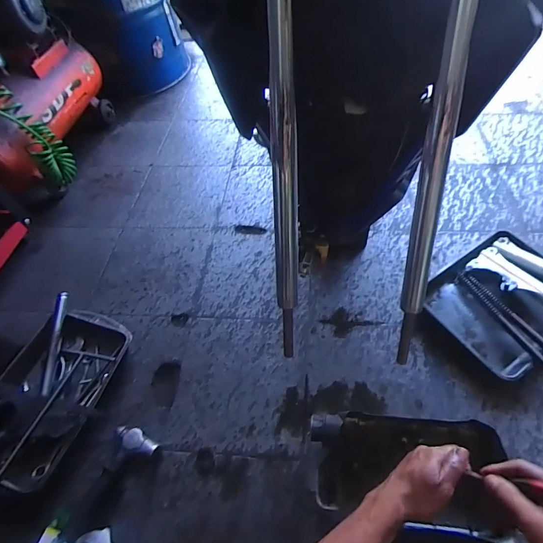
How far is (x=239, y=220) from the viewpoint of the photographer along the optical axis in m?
1.036

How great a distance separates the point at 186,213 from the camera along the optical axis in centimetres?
107.3

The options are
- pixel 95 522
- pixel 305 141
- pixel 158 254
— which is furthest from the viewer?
pixel 158 254

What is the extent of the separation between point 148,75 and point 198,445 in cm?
140.7

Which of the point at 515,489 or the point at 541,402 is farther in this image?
the point at 541,402

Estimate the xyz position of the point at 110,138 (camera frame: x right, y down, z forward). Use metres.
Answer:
(-0.631, -0.527, 1.342)

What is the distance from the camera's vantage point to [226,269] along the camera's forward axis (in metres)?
0.939

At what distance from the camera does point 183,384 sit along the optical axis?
0.784 metres

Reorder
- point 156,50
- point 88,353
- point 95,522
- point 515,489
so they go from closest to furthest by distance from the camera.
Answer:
point 515,489 → point 95,522 → point 88,353 → point 156,50

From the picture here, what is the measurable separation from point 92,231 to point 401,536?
109.4cm

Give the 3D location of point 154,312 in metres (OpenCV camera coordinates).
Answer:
(-0.301, 0.104, 0.895)

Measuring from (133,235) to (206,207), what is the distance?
0.235m

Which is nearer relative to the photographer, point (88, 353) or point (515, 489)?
point (515, 489)

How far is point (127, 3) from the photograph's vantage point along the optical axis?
1.233m

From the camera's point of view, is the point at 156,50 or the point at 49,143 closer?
the point at 49,143

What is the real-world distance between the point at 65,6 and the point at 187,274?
3.506 feet

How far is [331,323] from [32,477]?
0.669 metres

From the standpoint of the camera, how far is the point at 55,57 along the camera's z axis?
44.61 inches

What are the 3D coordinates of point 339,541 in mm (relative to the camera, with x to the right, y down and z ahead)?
(81, 319, 406)

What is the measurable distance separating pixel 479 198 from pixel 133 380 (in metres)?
1.079

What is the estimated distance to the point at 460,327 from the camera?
2.526 feet

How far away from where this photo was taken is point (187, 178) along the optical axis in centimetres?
116.3

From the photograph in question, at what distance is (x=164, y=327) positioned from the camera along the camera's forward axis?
86.3 centimetres
